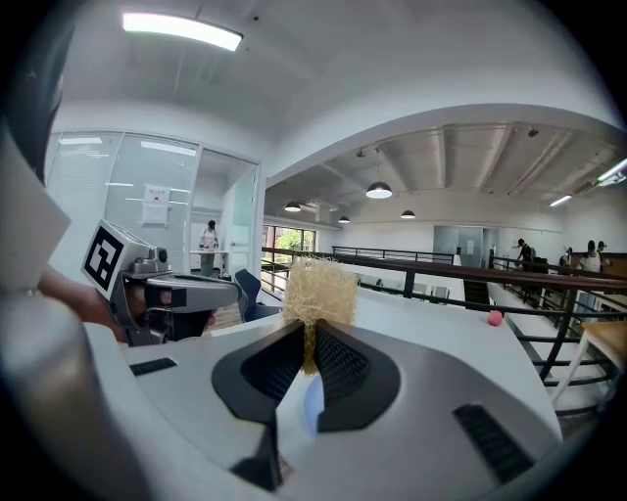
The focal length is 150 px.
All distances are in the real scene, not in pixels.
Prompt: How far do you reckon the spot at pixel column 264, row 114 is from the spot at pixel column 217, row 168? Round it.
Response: ~1.3 meters

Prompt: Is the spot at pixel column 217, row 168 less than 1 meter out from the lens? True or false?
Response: false

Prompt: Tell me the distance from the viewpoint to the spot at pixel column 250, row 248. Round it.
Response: ~2.3 meters

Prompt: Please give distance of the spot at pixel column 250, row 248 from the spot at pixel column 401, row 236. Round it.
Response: ~6.3 meters

